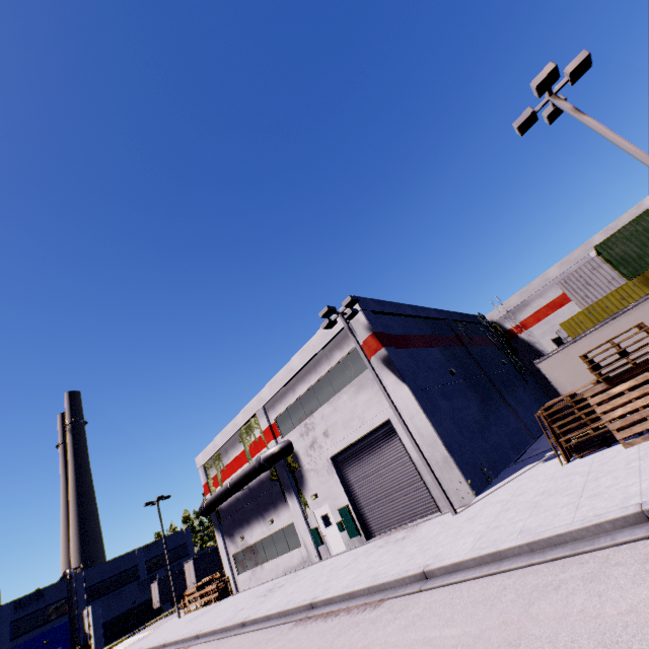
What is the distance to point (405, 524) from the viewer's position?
15.9 meters

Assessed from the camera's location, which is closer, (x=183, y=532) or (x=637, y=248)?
(x=637, y=248)

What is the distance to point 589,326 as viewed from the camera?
1986cm

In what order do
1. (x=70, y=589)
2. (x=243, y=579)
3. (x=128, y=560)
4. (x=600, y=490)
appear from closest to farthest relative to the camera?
(x=600, y=490)
(x=243, y=579)
(x=70, y=589)
(x=128, y=560)

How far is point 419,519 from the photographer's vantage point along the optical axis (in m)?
15.4

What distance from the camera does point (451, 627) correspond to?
224 inches

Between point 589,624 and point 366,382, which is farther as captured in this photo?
point 366,382

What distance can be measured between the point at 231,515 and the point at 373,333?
20147 mm

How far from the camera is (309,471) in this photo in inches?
794

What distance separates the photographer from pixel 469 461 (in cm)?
1499

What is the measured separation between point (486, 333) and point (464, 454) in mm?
18659

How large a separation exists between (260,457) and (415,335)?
1302cm

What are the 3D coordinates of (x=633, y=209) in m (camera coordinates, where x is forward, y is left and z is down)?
(26.41, -25.13, -9.37)

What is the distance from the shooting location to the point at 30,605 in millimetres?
43969

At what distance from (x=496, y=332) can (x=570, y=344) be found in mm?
16199

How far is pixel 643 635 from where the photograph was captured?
11.8 feet

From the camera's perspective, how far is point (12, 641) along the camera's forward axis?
136 ft

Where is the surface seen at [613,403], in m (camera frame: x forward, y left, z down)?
(9.89, -8.79, 2.40)

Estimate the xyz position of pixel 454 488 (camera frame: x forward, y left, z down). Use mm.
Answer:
(13836, -5556, 6983)

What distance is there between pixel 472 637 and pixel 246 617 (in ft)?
41.8

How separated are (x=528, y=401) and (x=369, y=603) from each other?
22.9 m

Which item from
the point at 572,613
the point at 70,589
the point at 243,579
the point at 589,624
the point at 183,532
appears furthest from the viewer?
the point at 183,532

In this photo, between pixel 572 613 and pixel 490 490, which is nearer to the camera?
pixel 572 613
